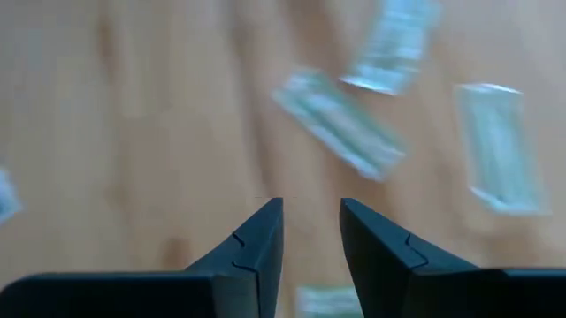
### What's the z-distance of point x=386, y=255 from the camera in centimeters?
approximately 7 cm

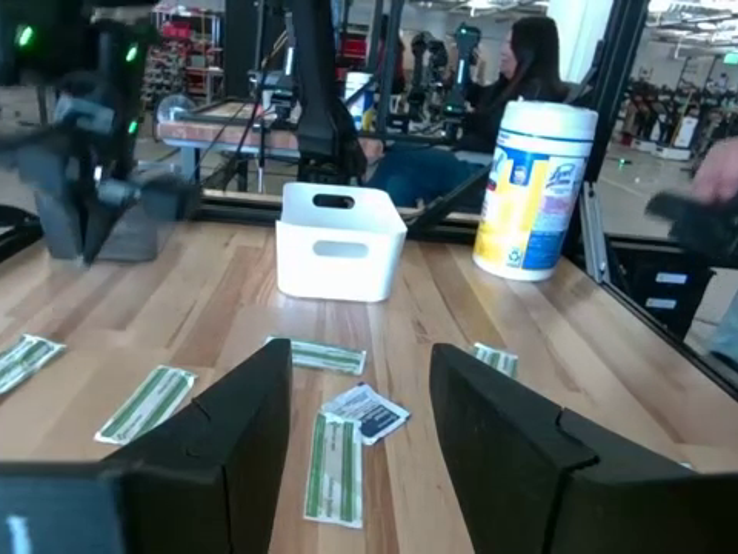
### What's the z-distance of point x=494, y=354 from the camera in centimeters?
approximately 48 cm

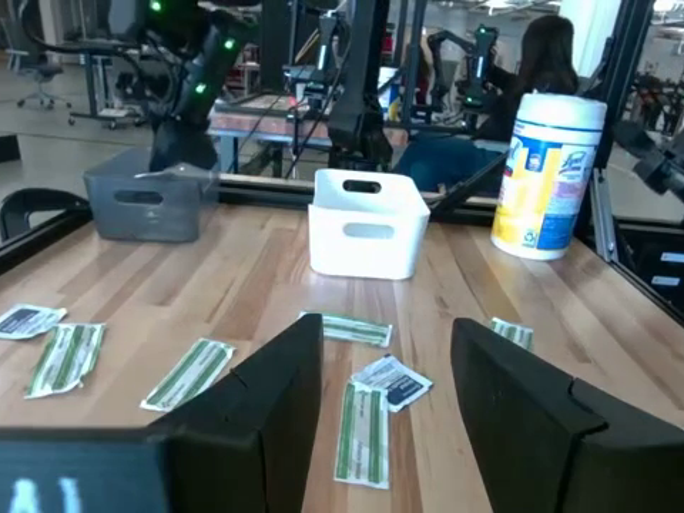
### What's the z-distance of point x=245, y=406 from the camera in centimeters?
approximately 6 cm

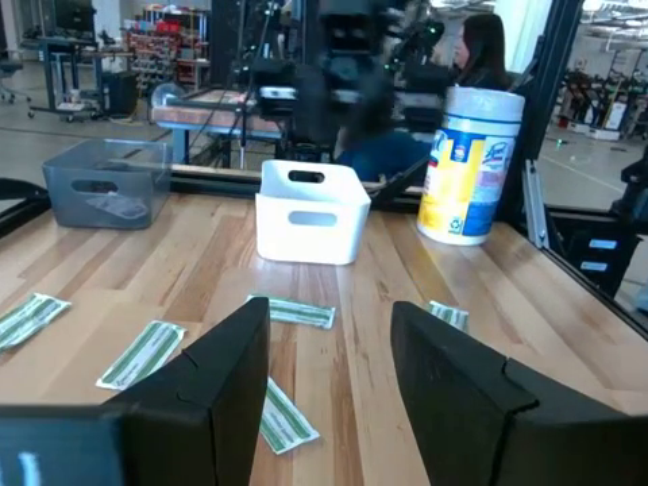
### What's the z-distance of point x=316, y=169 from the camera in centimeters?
approximately 68 cm

